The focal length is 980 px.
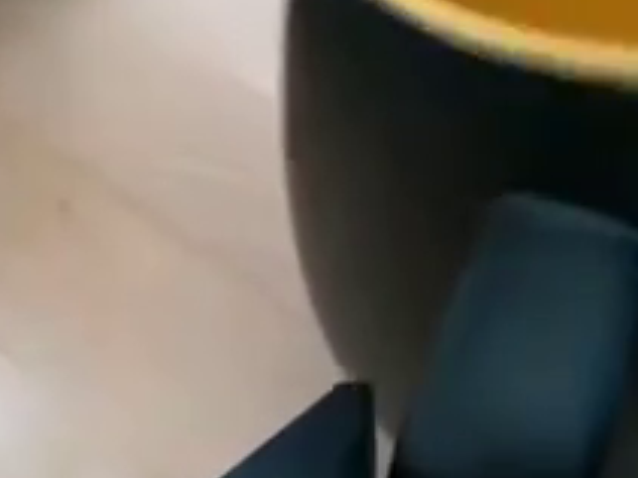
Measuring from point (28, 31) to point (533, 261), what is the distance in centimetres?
23.8

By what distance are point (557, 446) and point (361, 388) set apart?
0.075 ft

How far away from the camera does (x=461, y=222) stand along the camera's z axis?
0.106 meters

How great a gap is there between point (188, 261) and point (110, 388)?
35 mm

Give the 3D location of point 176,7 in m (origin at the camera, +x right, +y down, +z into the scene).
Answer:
(-0.041, -0.068, 0.298)

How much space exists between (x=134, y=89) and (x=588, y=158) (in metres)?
0.198

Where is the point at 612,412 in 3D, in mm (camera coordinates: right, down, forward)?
(28, 17, 91)

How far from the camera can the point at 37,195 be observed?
250 millimetres

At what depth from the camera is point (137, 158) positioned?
25.5 centimetres

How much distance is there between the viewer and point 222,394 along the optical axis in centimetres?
20.1

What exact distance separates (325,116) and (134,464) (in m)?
0.102

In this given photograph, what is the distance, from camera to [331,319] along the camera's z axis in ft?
0.440

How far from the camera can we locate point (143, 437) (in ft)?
0.647

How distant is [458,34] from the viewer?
96mm

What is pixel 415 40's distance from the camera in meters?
0.100

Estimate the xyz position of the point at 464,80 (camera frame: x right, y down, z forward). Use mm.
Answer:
(15, -16, 97)

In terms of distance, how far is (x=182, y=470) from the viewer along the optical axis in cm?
19.1
